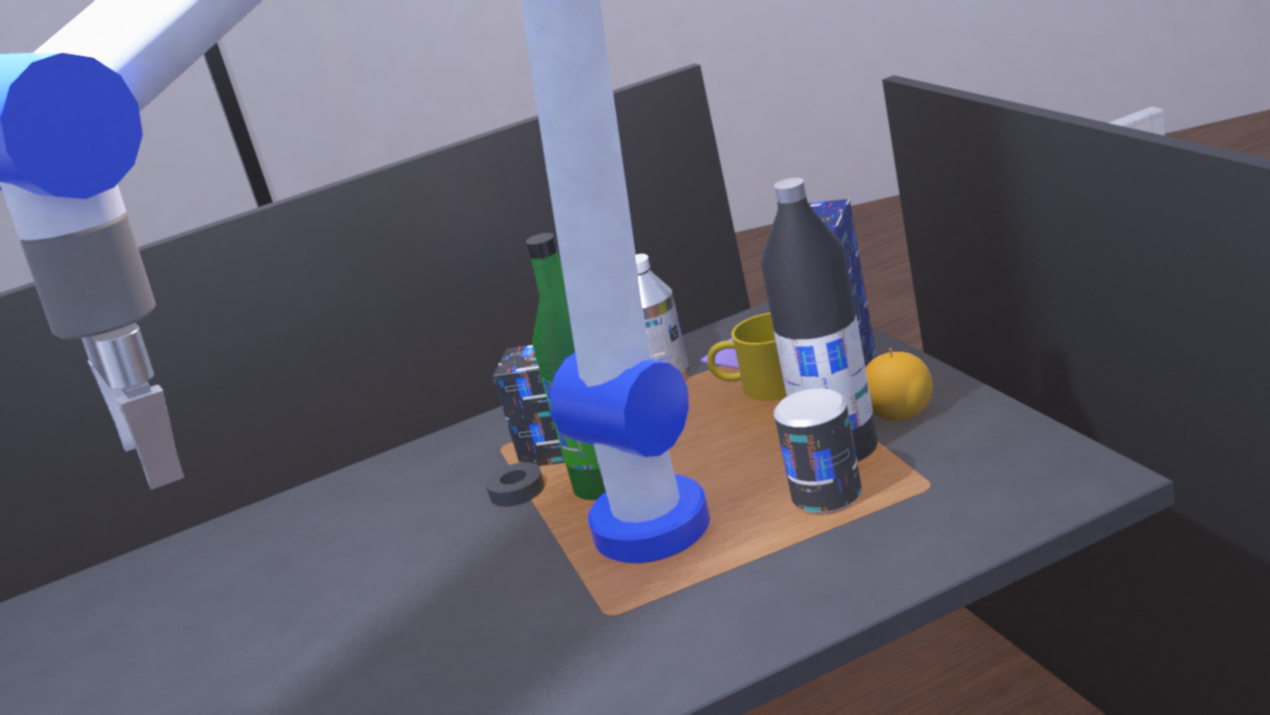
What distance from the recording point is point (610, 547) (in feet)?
4.643

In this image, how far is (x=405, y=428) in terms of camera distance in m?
2.016

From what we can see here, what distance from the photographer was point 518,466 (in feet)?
5.315

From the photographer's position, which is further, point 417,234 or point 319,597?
point 417,234

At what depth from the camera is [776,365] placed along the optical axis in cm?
164.7

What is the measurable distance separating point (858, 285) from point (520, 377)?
0.414 meters

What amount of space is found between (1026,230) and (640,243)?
590 mm

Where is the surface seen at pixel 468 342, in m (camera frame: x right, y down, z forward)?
(-0.242, -0.022, 2.015)

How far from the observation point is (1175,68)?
3979 mm

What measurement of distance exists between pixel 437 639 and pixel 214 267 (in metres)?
0.712

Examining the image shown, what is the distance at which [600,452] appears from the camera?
1.399 metres

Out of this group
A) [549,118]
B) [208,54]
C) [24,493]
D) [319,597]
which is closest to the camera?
[549,118]

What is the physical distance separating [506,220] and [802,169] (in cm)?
219.9

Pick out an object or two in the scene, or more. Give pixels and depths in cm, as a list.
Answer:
- bottle (815, 310): 141.8 cm

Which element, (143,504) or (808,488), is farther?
(143,504)

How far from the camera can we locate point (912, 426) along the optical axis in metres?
1.539

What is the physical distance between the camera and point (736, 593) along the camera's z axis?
4.357ft

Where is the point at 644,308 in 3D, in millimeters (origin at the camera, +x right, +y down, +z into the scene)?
(12, -61, 1712)
